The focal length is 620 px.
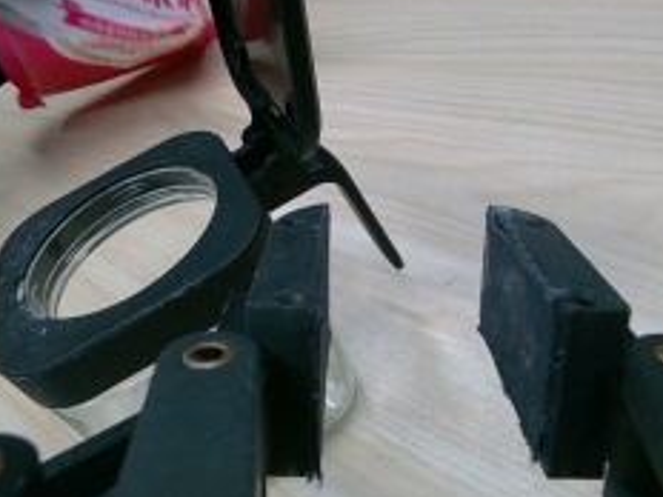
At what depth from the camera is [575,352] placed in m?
0.074

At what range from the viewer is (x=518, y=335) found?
0.087 metres

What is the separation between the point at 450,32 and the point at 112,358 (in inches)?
11.36

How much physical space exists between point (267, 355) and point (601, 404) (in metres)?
0.041

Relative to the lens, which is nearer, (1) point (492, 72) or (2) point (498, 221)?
(2) point (498, 221)

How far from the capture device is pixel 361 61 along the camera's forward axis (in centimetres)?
36.9

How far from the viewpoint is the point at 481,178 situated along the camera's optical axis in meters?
0.259

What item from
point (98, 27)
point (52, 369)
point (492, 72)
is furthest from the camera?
point (98, 27)

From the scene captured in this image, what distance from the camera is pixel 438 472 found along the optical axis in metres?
0.178

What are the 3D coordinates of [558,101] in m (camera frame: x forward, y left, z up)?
(0.277, -0.104, 0.067)

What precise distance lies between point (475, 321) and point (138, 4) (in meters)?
0.277

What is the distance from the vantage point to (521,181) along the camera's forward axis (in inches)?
9.83

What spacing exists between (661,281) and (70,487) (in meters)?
0.186

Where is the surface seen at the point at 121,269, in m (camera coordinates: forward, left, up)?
(0.300, 0.100, -0.010)

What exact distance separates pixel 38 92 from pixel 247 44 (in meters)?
0.296

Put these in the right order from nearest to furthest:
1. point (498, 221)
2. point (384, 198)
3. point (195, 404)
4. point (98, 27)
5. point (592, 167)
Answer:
point (195, 404), point (498, 221), point (592, 167), point (384, 198), point (98, 27)

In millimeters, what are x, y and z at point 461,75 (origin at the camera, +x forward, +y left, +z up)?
(320, -69, 91)

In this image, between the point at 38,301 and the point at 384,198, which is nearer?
the point at 38,301

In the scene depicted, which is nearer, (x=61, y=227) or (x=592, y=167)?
(x=61, y=227)

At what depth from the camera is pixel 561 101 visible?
0.908ft

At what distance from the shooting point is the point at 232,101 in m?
0.386

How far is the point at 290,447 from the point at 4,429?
0.216 m

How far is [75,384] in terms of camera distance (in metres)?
0.143
